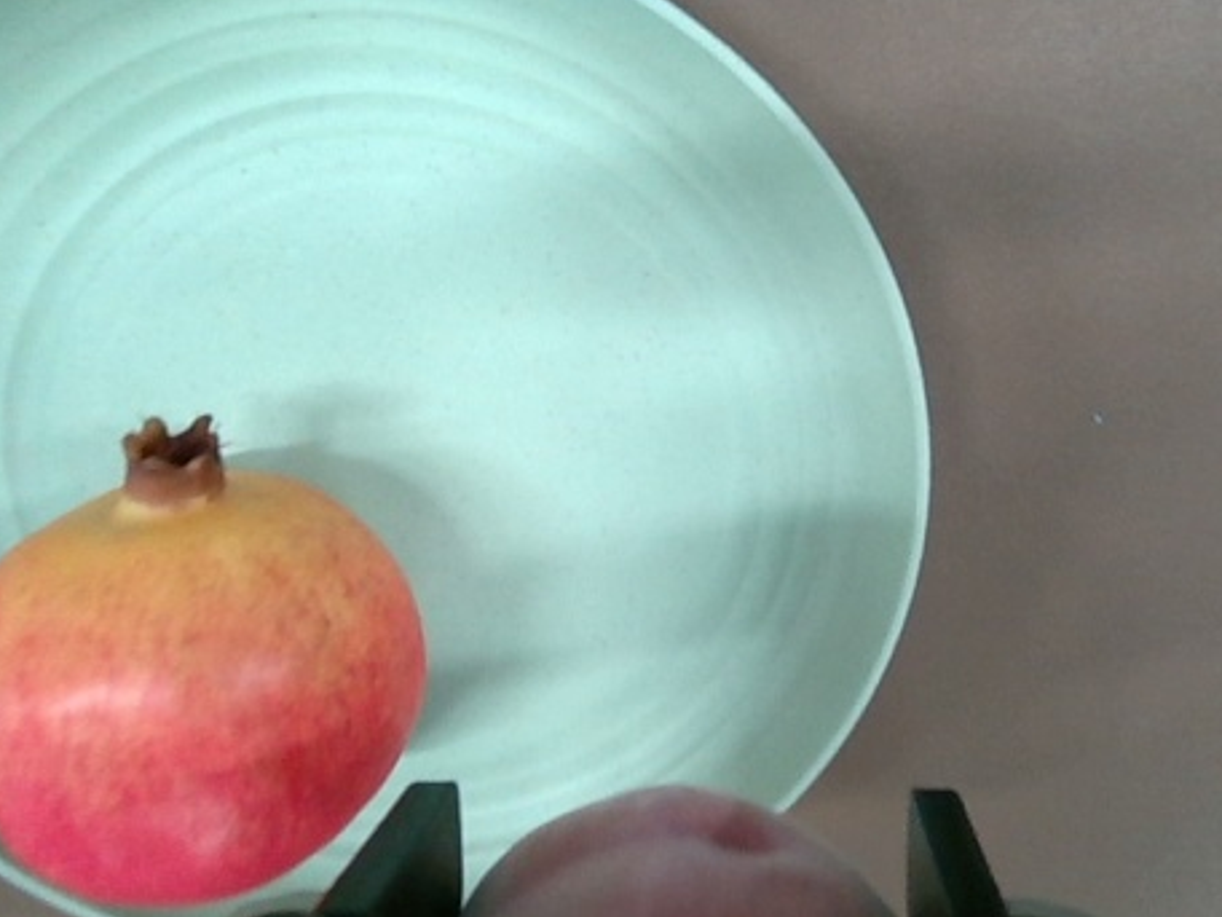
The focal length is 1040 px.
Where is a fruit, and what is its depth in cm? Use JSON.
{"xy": [191, 682], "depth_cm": 17.1}
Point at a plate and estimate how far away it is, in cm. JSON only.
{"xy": [373, 180], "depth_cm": 21.3}
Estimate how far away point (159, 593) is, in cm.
17.4
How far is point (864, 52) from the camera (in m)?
0.225
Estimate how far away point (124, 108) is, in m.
0.197
